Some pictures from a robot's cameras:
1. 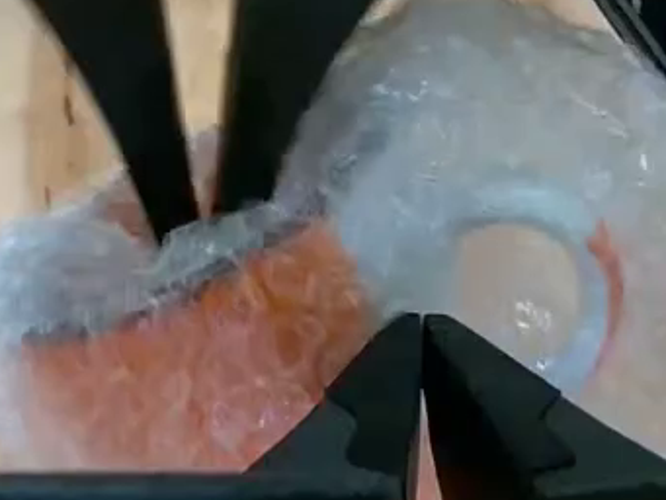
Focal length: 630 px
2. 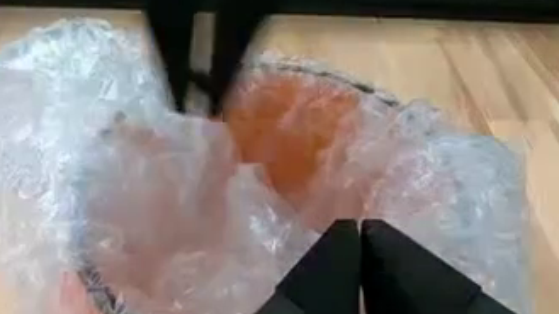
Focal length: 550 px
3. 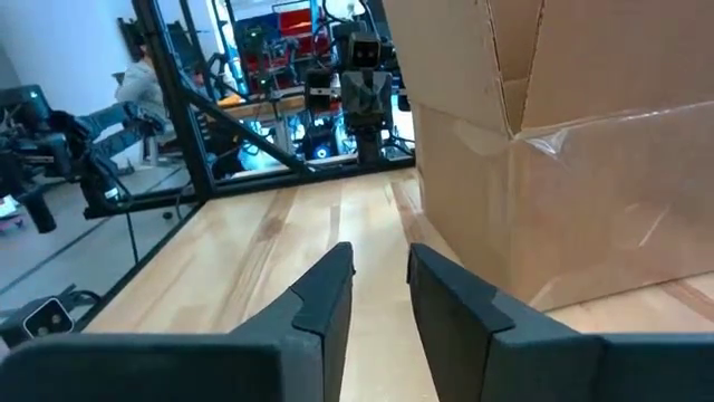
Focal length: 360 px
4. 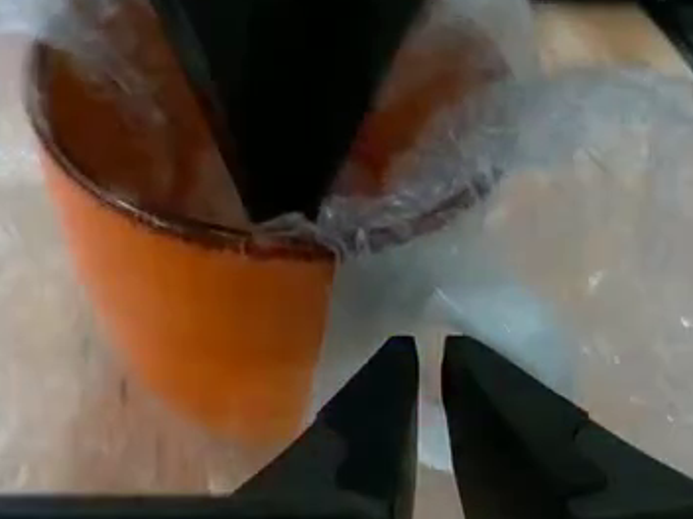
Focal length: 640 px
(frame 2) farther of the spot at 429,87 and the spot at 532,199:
spot at 429,87
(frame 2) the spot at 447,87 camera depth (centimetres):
32.6
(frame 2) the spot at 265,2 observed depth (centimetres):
8.3
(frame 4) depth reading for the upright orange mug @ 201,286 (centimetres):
11.0
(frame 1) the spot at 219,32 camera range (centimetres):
32.5
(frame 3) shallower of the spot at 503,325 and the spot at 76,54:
spot at 503,325
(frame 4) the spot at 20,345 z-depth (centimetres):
20.0
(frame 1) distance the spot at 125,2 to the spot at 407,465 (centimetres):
7.9
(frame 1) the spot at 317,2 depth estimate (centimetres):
10.8
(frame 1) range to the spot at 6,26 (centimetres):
30.8
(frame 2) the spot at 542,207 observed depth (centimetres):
26.4
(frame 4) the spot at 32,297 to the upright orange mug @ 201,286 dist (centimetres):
12.7
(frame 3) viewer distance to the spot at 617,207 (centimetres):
26.7
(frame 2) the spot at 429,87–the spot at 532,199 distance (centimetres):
9.2
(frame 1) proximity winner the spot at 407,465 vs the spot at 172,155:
spot at 407,465
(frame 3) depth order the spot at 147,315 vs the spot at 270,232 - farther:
spot at 270,232
